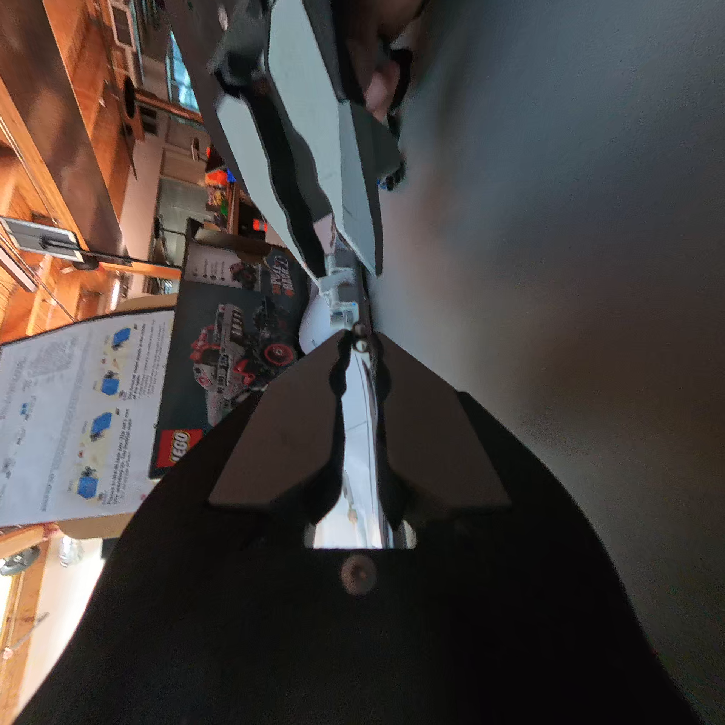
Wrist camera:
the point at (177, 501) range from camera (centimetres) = 6.4
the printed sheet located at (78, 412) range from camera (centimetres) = 41.9
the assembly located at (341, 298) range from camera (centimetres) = 14.0
